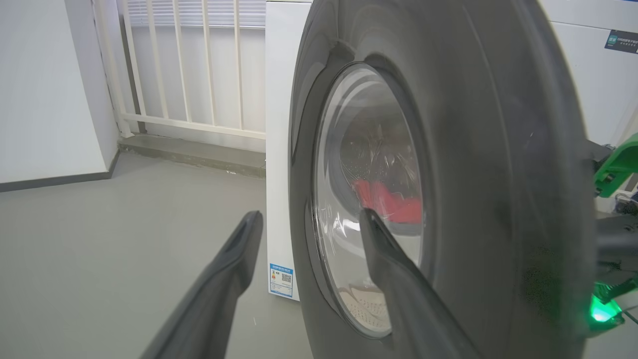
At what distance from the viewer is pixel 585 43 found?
12.51 inches

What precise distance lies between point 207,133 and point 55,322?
4.419ft

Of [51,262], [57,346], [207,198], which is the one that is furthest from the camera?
[207,198]

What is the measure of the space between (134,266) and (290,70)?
31.89 inches

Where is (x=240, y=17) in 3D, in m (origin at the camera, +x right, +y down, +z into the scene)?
(-0.412, -0.912, 1.244)

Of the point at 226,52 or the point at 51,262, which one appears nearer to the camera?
the point at 51,262

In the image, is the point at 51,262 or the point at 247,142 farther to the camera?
the point at 247,142

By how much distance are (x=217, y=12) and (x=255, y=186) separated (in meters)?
0.954

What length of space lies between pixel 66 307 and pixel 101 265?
17.3cm

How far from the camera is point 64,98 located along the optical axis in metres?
1.145

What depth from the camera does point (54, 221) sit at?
97.2 cm

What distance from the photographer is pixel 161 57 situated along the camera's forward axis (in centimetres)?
145.7

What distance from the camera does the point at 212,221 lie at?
41.59 inches

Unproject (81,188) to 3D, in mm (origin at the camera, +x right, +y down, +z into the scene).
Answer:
(-1265, -16, 1240)

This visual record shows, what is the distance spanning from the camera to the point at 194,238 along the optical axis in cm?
94.1

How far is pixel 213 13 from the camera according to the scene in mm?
1271

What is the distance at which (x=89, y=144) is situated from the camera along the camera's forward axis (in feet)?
4.174

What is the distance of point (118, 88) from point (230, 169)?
99.7 cm

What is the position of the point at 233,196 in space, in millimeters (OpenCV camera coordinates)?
(-449, 27, 1259)

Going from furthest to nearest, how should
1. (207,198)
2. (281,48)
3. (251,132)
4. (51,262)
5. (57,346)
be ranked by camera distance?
1. (251,132)
2. (207,198)
3. (51,262)
4. (57,346)
5. (281,48)

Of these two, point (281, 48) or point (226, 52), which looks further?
point (226, 52)

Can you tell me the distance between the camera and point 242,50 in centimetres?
132.6

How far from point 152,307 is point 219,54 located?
1.321 meters
